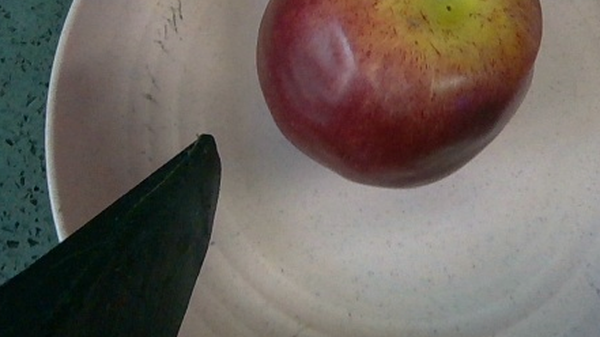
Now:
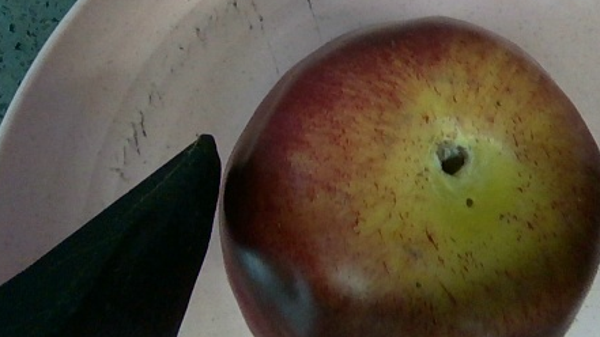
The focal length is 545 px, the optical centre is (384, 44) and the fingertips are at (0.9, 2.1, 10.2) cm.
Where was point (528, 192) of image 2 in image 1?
[488, 1]
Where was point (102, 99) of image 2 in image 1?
out of view
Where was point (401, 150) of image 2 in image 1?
out of view
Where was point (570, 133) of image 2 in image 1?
out of view
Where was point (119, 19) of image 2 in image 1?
out of view
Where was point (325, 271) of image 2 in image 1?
[354, 35]
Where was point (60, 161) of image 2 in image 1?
[117, 26]
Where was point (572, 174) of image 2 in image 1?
out of view
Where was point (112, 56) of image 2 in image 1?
out of view
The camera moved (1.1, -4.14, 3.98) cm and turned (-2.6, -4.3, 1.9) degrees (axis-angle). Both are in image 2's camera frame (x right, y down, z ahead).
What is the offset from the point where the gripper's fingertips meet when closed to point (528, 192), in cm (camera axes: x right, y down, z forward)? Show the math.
Same point in image 1: (488, 1)
Lens distortion: small
Without the rotation = (488, 1) rotated by (2.6, 4.3, -1.9) degrees = (530, -29)
Shift in y = -29 - 192 = -221 px
Pixels from centre = -29 - 44 = -73 px
Depth = (focal length * move down - pixels from centre * move ahead) / shift = (545 * (-4.14) - (-73) * 3.98) / (-221) = (-2256.3 - (-290.54)) / (-221) = -1965.76 / (-221) = 8.9 cm
Right of the camera = (x - centre x) * depth / focal length = (528 - 384) * 8.9 / 545 = 2.4 cm
Down from the camera = (y - centre y) * depth / focal length = (192 - 44) * 8.9 / 545 = 2.4 cm
From the fingertips = (right, down, depth) - fingertips = (2.4, 2.4, 8.9) - (0.9, 2.1, 10.2) = (1.5, 0.3, -1.3) cm
Between the fingers? yes
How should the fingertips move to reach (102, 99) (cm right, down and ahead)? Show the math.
Same point in image 1: out of view, so can't triangulate
Depth by eye ~ 14.4 cm
Right of the camera = (x - centre x) * depth / focal length = (102 - 384) * 14.4 / 545 = -7.5 cm
Down from the camera = (y - centre y) * depth / focal length = (99 - 44) * 14.4 / 545 = 1.5 cm
From the fingertips = (right, down, depth) - fingertips = (-7.5, 1.5, 14.4) - (0.9, 2.1, 10.2) = (-8.4, -0.6, 4.2) cm
Between the fingers? no
